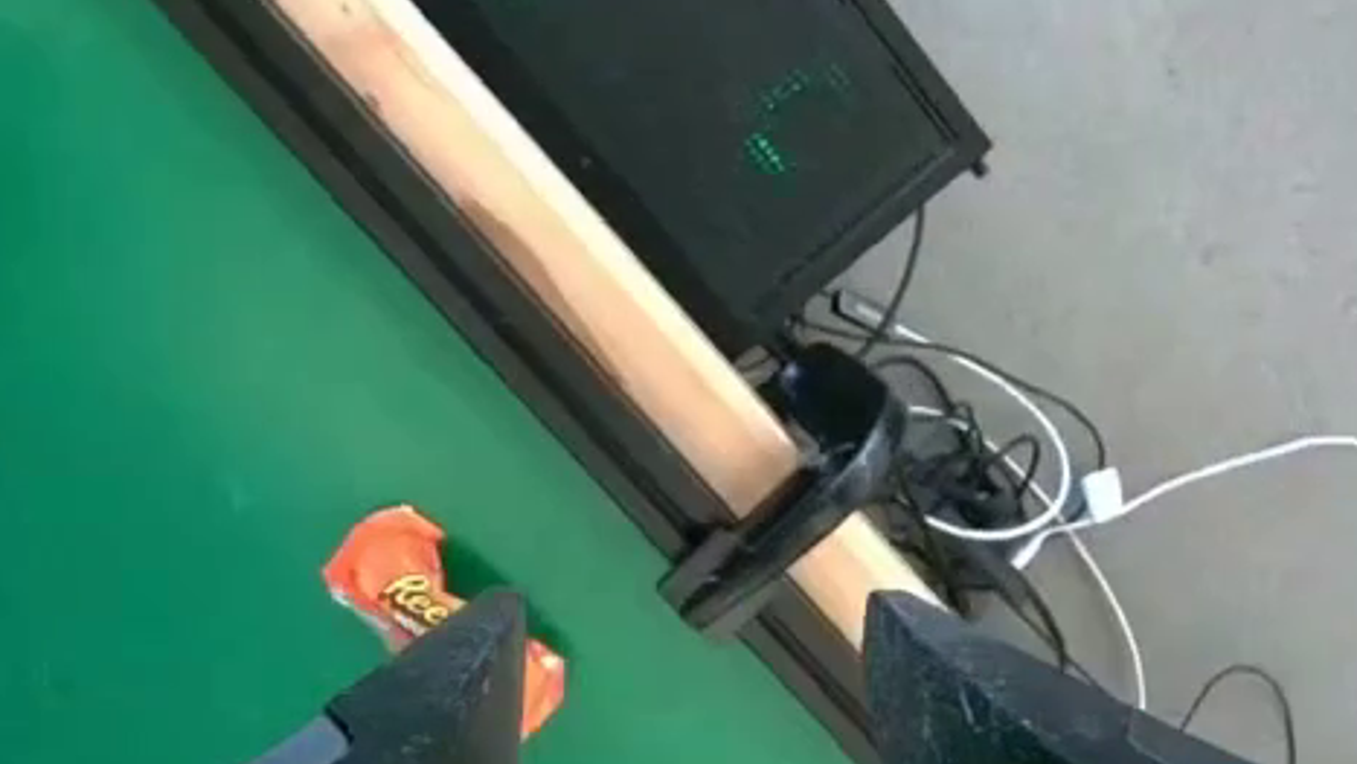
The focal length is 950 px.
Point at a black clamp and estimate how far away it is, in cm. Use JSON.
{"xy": [823, 390], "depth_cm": 28.1}
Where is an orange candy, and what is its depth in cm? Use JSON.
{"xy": [385, 576], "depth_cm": 26.3}
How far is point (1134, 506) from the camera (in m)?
1.097
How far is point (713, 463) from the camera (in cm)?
26.4
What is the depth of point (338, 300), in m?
0.264
